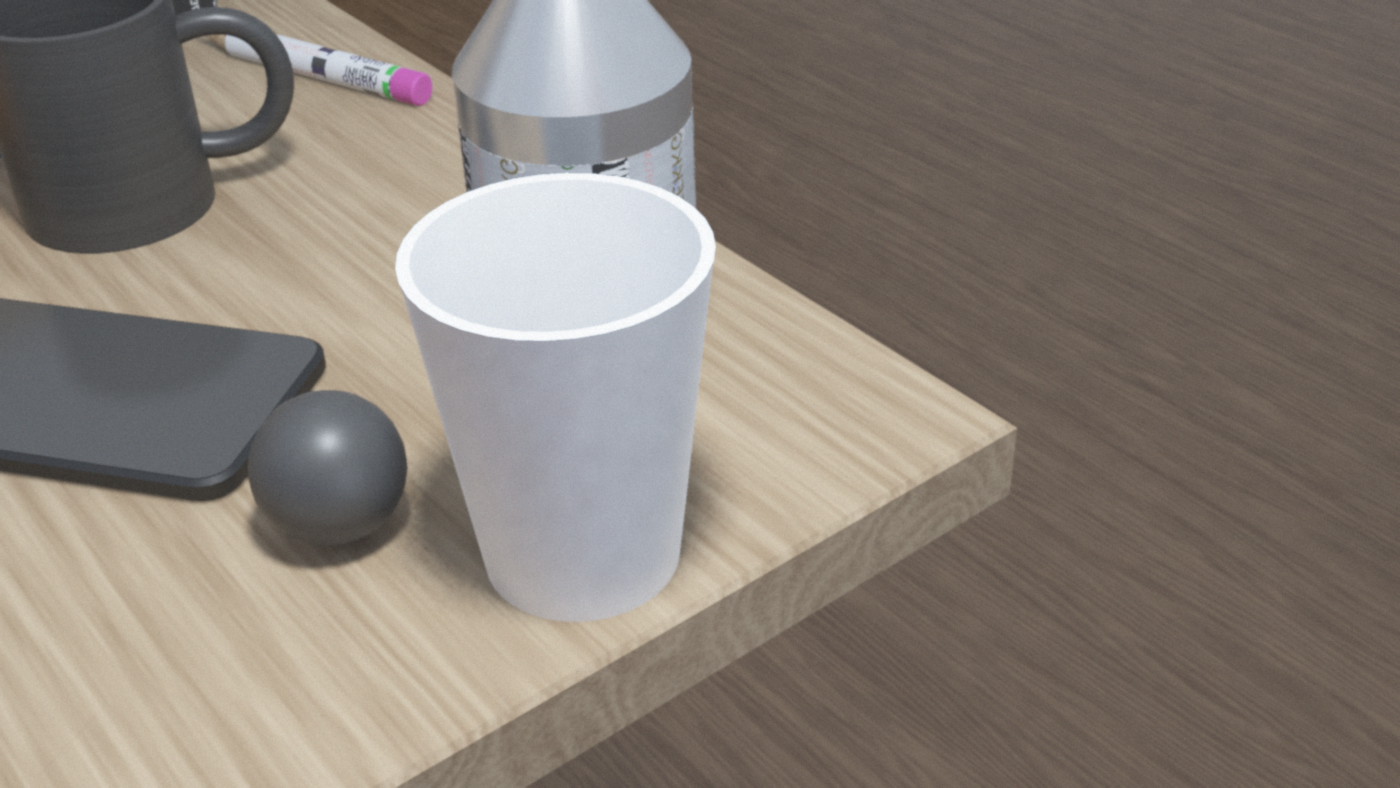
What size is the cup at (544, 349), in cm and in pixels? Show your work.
Real span ≈ 11.4 cm
Edges: (515, 606), (564, 174)
Apparent span = √((564 - 515)² + (606 - 174)²) = 435 px
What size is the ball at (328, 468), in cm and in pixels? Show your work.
Real span ≈ 4.2 cm
Edges: (248, 468), (407, 468)
Apparent span = 407 - 248 = 159 px
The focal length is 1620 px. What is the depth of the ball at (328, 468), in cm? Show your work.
Distance = focal length · real span / apparent span = 1620 · 4.2 / 159 = 42.8 cm
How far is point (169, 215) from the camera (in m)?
0.59
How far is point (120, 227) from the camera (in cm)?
57.7
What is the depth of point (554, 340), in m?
0.36
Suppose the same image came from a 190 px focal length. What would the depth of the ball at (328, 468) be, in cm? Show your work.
Distance = focal length · real span / apparent span = 190 · 4.2 / 159 = 5.0 cm
